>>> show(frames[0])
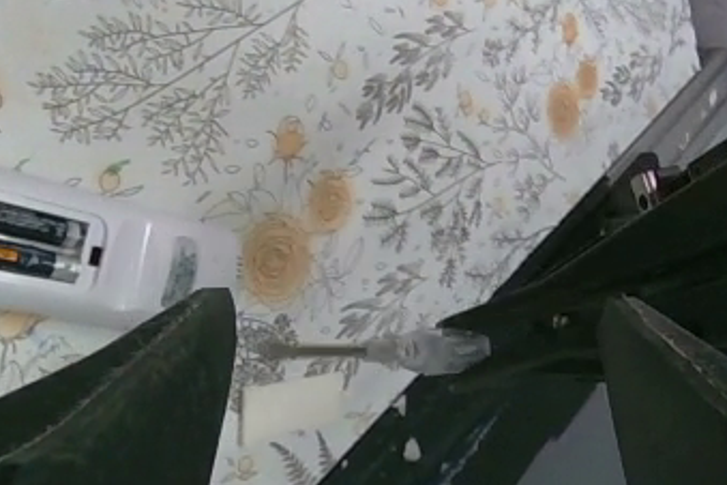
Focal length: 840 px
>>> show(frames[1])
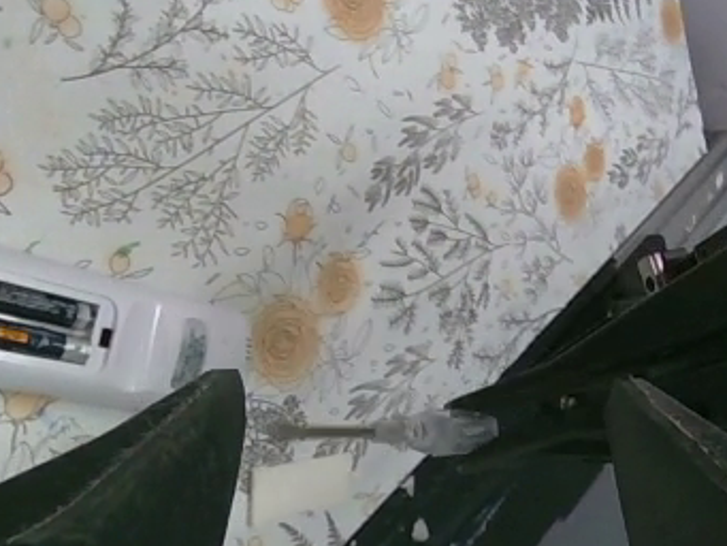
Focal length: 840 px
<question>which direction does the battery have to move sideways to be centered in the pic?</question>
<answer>right</answer>
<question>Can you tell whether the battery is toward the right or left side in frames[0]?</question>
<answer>left</answer>
